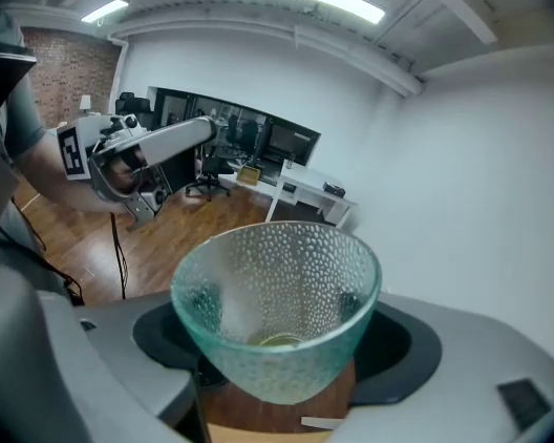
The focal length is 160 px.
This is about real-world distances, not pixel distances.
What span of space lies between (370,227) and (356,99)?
6.011ft

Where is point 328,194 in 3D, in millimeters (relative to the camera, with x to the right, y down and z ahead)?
(541, -274, 1582)

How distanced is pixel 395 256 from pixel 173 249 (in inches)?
74.29

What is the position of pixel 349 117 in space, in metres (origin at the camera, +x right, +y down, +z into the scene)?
(1.075, -1.512, 1.905)

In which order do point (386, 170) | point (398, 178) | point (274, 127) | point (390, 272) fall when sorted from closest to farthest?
1. point (390, 272)
2. point (398, 178)
3. point (386, 170)
4. point (274, 127)

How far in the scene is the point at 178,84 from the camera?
1865mm

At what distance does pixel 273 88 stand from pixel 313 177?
149.2cm

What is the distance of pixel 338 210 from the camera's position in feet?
7.502

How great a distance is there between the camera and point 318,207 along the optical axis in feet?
8.732

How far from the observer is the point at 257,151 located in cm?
254.0

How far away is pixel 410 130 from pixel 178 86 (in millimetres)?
3469

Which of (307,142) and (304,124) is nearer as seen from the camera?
(304,124)

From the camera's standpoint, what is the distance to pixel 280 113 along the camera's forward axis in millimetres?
2060

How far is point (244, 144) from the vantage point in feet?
8.330

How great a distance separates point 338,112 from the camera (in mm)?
1910

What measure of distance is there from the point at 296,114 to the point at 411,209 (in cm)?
195.9

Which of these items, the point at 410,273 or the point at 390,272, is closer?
the point at 410,273

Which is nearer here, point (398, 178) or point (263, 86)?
point (398, 178)

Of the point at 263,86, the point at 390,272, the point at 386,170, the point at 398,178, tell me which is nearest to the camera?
the point at 390,272

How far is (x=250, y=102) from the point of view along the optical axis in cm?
201.0

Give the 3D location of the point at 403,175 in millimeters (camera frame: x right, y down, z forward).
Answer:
(1250, -427, 1273)

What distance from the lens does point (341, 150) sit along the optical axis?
7.135ft

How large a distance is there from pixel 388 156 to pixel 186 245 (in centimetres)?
236.5
